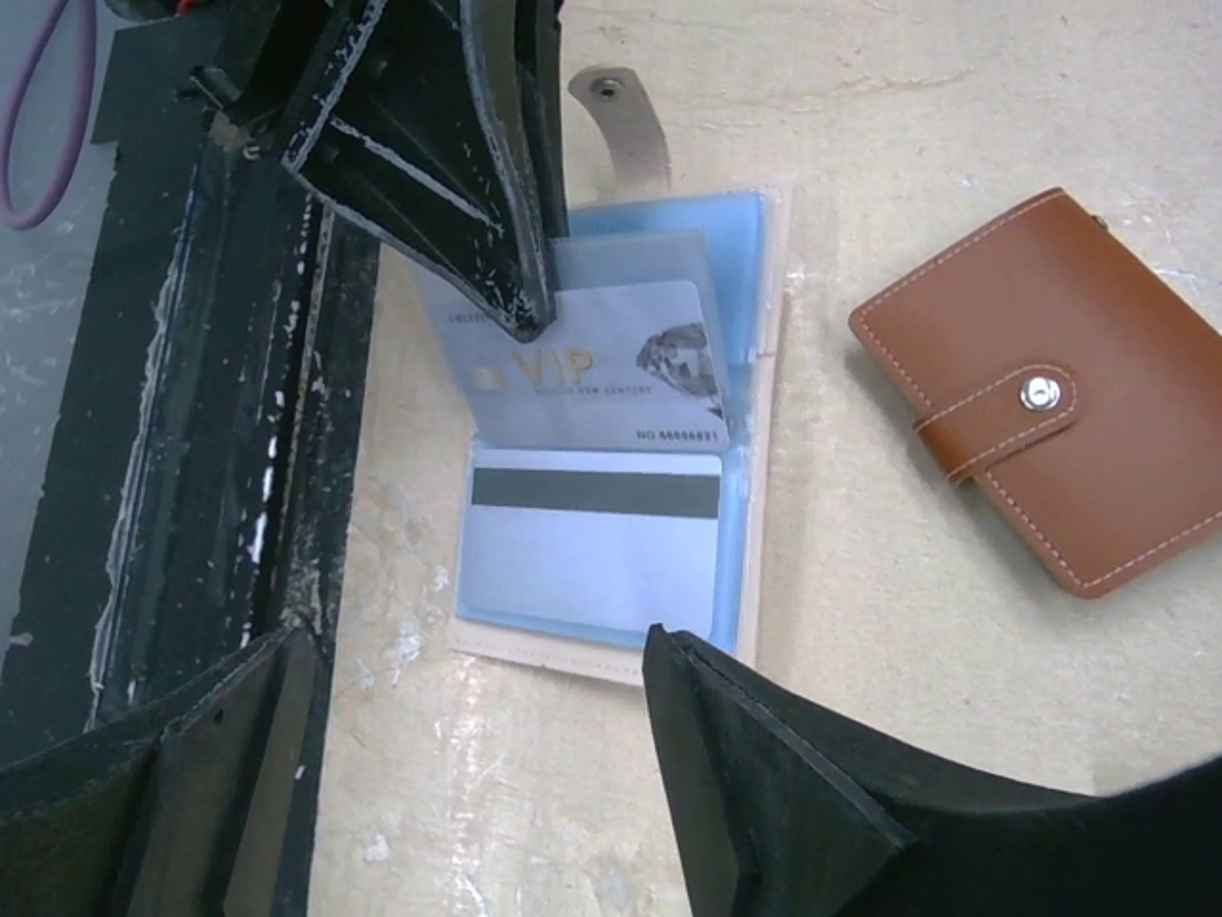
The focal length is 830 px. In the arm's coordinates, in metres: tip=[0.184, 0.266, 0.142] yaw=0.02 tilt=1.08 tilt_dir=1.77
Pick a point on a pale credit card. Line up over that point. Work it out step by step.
Pale credit card: at (606, 386)
Where the gripper would land: (599, 639)
Error right in the picture ~ 0.009 m
Error up in the picture ~ 0.072 m
Picture right, in the arm's axes = (cos(yaw), sin(yaw)) = (cos(0.02), sin(0.02)) = (1.000, 0.020)
Picture up, in the arm's axes = (-sin(yaw), cos(yaw)) = (-0.020, 1.000)
Move = error right * picture right + error up * picture up = 0.009 * (1.000, 0.020) + 0.072 * (-0.020, 1.000) = (0.008, 0.072) m
Goal = tip + move = (0.184, 0.266) + (0.008, 0.072) = (0.192, 0.338) m
Distance to move = sqrt(0.008**2 + 0.072**2) = 0.072 m
Already lined up (within 0.02 m)? 0.072 >= 0.02, so no
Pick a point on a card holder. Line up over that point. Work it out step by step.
Card holder: at (1095, 405)
Where the gripper would land: (599, 639)
Error right in the picture ~ 0.141 m
Error up in the picture ~ 0.060 m
Picture right, in the arm's axes = (cos(yaw), sin(yaw)) = (cos(0.02), sin(0.02)) = (1.000, 0.020)
Picture up, in the arm's axes = (-sin(yaw), cos(yaw)) = (-0.020, 1.000)
Move = error right * picture right + error up * picture up = 0.141 * (1.000, 0.020) + 0.060 * (-0.020, 1.000) = (0.140, 0.063) m
Goal = tip + move = (0.184, 0.266) + (0.140, 0.063) = (0.324, 0.329) m
Distance to move = sqrt(0.140**2 + 0.063**2) = 0.154 m
Already lined up (within 0.02 m)? 0.154 >= 0.02, so no
